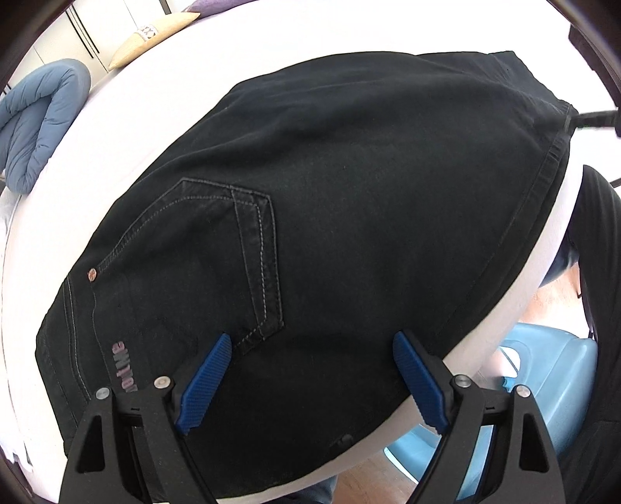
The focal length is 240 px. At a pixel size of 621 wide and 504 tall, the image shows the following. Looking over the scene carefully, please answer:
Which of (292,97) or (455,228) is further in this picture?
(292,97)

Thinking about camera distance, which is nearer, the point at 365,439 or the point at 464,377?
the point at 464,377

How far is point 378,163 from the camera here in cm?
13.5

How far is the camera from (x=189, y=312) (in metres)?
0.126

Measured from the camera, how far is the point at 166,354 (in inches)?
4.65

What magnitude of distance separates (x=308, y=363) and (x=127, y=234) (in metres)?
0.156

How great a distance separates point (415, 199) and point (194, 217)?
0.134 metres

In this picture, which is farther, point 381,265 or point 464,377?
point 381,265

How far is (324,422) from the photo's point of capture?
104 millimetres

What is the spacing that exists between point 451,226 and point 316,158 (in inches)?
3.61

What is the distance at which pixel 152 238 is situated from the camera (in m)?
0.140

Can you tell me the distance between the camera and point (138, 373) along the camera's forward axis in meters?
0.115

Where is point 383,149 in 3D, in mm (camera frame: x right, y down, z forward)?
(47, -75, 139)

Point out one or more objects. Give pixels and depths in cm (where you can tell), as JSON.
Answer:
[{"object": "white bed", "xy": [252, 46]}, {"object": "light blue stool", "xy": [543, 380]}, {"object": "blue rolled duvet", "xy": [35, 120]}, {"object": "yellow pillow", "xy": [155, 30]}, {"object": "black pants", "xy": [349, 202], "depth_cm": 12.9}]

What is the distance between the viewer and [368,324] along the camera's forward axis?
0.115 m

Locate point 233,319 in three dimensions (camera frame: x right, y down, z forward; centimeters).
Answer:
(-4.2, 2.9, 12.2)

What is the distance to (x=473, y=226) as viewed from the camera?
11.4 centimetres
